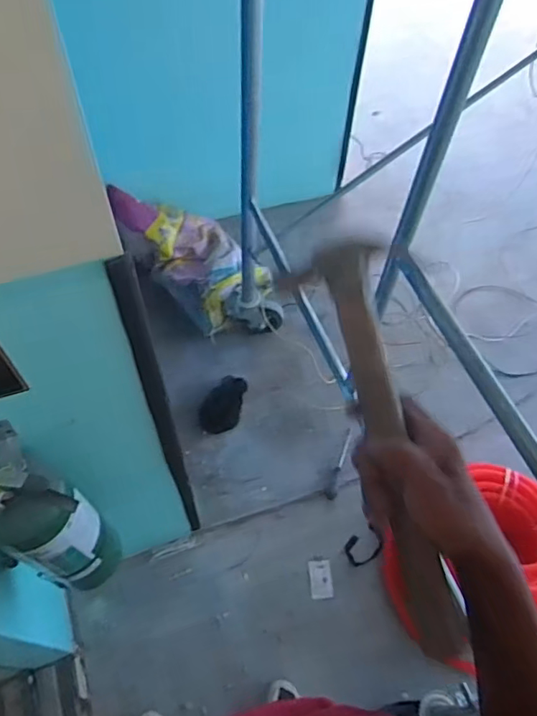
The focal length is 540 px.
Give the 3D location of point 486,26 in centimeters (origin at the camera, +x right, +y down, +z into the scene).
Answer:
(19.7, -30.1, 49.2)

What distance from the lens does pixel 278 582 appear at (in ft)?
4.618

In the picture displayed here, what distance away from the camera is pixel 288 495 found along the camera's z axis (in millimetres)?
1508

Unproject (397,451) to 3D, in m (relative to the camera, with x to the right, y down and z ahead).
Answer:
(0.092, 0.067, 0.386)

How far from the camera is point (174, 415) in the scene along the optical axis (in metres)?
1.606

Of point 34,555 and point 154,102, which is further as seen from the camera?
point 154,102

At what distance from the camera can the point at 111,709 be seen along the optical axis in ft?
4.136

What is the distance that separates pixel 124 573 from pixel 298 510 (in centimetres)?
48.4

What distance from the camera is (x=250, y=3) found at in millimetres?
977

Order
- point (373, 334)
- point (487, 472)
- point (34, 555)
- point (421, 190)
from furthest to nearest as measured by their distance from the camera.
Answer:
1. point (487, 472)
2. point (34, 555)
3. point (421, 190)
4. point (373, 334)

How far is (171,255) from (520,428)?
1.388 metres

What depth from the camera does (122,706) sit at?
4.150 feet

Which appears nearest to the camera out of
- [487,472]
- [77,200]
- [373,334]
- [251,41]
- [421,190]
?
[373,334]

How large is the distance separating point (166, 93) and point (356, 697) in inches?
66.52

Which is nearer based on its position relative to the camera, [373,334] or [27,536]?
[373,334]

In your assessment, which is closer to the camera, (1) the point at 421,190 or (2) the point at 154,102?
(1) the point at 421,190

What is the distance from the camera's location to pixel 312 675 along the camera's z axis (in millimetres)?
1276

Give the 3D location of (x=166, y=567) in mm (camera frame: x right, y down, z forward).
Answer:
(-266, 546, 1413)

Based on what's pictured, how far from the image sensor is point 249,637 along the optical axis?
132.2cm

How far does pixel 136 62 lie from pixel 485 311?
1.374m

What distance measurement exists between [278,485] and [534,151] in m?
1.353

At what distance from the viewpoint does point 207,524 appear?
1.463 metres

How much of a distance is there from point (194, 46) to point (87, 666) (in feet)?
5.327
